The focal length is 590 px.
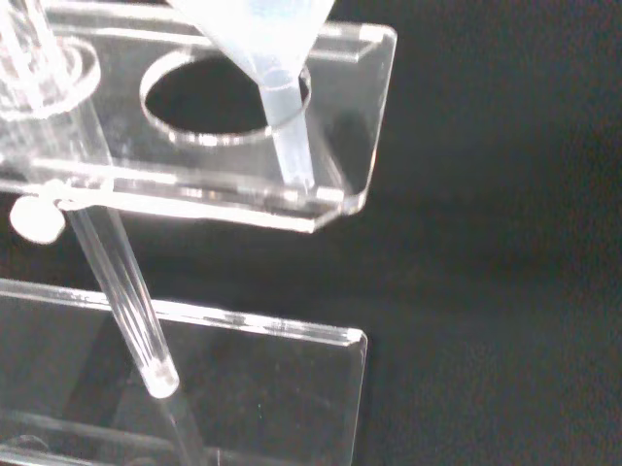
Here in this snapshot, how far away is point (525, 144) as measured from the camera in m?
0.435

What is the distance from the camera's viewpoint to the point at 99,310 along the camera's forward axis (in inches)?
13.27

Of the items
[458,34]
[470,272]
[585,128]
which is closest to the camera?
[470,272]

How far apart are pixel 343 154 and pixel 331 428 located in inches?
7.26

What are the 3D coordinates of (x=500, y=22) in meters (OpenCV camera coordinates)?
(0.171, -0.195, 0.551)

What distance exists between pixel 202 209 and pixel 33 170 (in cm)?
4.3

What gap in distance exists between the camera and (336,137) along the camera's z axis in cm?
14.9

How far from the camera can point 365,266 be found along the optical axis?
359 millimetres

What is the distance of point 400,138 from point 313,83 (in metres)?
0.285

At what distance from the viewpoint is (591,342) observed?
32.3cm

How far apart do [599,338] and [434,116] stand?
20.9 cm

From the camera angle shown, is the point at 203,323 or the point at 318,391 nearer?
the point at 318,391

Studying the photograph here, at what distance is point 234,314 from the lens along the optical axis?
1.095 ft

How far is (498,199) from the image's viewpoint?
0.397 meters

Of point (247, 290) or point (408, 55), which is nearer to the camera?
point (247, 290)

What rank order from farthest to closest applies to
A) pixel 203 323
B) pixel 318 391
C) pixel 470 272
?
pixel 470 272, pixel 203 323, pixel 318 391

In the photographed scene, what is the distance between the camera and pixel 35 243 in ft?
1.231

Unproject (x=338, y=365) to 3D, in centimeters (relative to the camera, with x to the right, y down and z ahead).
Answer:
(1.3, 6.9, 31.1)

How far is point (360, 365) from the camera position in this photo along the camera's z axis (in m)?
0.311

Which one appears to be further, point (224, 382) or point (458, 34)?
point (458, 34)

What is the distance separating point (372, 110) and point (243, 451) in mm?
191

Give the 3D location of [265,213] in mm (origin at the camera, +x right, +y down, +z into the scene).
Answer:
(-11, -5, 139)

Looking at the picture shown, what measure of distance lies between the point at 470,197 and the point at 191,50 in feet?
0.872
